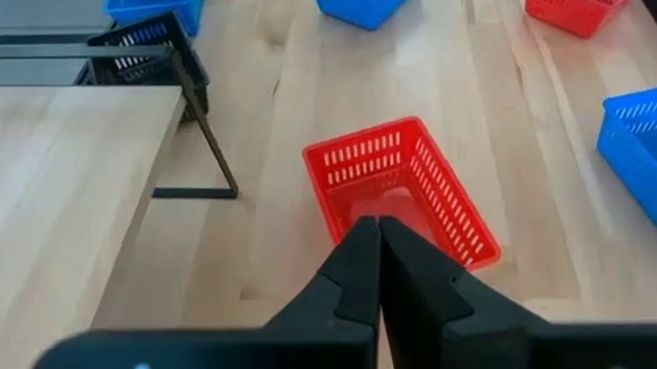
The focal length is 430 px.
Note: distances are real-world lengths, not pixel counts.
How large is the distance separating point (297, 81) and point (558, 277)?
1.143 ft

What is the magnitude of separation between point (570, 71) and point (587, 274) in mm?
259

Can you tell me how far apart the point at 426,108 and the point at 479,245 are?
0.648ft

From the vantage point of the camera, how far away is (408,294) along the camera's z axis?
7.9cm

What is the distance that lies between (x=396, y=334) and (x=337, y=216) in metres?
0.313

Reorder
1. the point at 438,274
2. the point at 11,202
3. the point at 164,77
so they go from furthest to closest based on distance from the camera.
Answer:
the point at 164,77, the point at 11,202, the point at 438,274

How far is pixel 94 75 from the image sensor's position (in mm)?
516

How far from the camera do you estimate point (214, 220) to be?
1.367 ft

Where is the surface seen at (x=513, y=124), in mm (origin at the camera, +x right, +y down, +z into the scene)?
(202, -65, 455)

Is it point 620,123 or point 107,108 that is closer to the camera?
point 107,108

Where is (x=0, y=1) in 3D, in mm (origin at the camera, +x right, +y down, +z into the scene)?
(-1560, -870, 2006)

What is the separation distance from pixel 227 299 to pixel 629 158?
1.259 ft

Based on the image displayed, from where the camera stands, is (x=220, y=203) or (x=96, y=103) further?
(x=220, y=203)

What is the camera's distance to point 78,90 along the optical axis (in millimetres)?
316

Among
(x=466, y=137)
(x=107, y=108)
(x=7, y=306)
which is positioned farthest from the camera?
(x=466, y=137)

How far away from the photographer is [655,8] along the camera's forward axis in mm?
535

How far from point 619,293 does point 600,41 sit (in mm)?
335

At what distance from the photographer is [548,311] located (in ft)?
1.138

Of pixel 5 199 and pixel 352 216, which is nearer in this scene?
pixel 5 199

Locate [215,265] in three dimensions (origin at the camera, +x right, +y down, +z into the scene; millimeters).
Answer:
(-101, 72, 391)

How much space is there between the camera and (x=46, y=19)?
1897mm

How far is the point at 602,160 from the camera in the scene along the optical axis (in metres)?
0.420

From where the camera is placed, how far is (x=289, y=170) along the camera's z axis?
44.4 centimetres
